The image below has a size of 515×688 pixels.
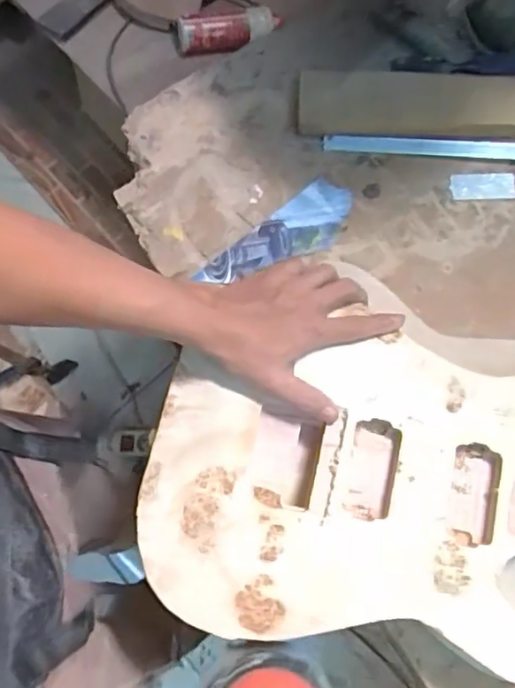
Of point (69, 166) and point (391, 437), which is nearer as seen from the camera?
point (391, 437)

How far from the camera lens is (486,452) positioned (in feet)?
1.68

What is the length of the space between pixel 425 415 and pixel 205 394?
19.2 centimetres

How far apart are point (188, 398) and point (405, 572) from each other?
9.12 inches

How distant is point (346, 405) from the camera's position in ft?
1.67

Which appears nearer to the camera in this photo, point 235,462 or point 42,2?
point 235,462

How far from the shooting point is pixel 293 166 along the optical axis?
0.66m

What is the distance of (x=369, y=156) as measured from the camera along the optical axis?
0.67 m

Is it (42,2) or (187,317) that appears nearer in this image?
(187,317)

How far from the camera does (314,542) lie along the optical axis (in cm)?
48.1

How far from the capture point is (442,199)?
649 mm

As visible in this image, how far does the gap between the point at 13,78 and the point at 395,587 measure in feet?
4.96

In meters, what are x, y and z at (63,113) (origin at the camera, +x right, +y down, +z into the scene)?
(-0.478, -0.570, 1.439)

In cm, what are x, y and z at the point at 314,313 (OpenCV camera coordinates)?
(5.1, -2.7, 51.0)

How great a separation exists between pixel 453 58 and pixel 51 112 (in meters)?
1.10

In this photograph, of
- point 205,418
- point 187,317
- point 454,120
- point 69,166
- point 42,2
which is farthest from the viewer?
point 69,166

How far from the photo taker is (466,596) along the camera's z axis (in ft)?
1.55

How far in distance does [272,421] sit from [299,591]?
0.14 meters

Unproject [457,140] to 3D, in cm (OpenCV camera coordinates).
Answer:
(23.2, -23.6, 65.9)

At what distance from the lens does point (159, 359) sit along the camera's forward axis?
4.322 feet

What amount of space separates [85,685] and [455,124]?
68.6cm

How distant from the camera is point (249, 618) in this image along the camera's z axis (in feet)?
1.56

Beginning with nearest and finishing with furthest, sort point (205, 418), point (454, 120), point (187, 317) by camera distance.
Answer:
1. point (187, 317)
2. point (205, 418)
3. point (454, 120)
